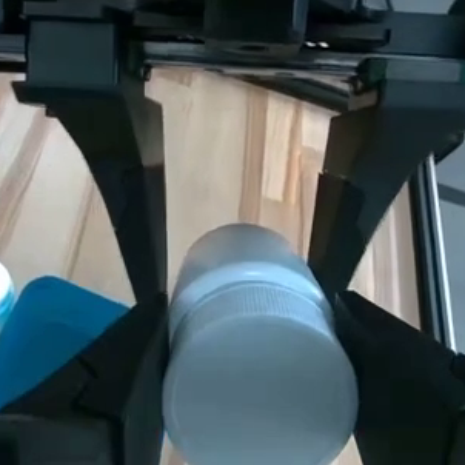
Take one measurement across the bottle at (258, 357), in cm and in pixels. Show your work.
Physical span: about 3.1 cm
Edge pixels: (171, 357), (347, 357)
Span in pixels = 347 - 171 = 176 px
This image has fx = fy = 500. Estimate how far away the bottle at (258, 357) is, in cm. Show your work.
Distance = focal length * physical span / span in pixels = 500 * 3.1 / 176 = 8.8 cm
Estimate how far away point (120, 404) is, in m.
0.066
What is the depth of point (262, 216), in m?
0.518
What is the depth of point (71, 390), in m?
0.064
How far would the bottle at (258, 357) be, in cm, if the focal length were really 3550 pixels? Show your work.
Distance = focal length * physical span / span in pixels = 3550 * 3.1 / 176 = 62.5 cm
